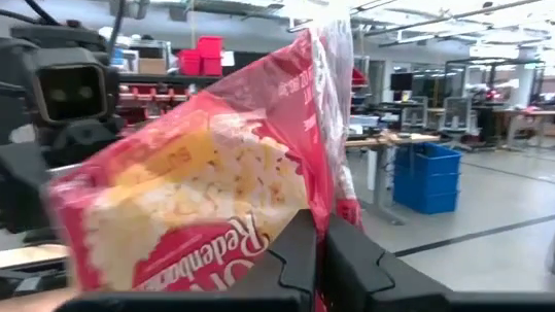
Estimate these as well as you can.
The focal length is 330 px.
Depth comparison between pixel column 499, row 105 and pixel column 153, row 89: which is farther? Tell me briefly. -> I think pixel column 499, row 105.
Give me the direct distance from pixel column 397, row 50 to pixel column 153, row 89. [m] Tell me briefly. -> I'd say 4.26 metres.
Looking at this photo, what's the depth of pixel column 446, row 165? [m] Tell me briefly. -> 2.85 metres or so.
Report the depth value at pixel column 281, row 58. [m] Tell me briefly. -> Close to 0.12 metres.
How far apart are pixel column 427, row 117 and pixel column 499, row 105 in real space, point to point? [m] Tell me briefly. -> roughly 1.12 metres
